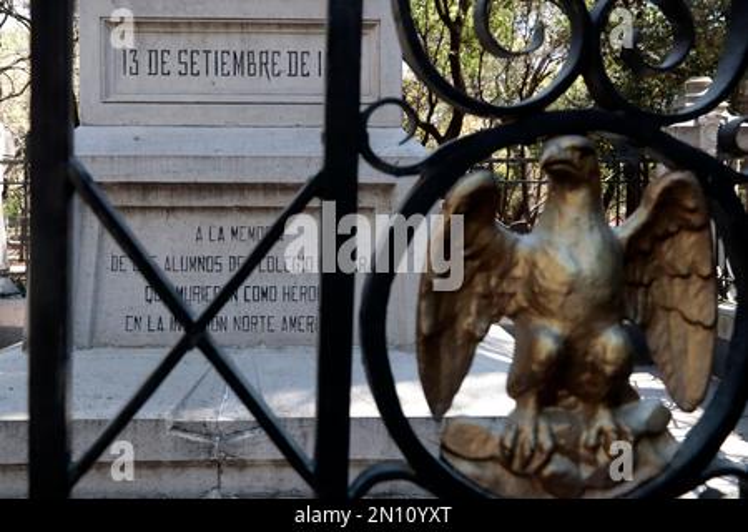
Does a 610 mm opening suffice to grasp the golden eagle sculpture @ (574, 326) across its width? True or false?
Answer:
True
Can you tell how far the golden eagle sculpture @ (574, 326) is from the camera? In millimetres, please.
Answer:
Approx. 1105 mm
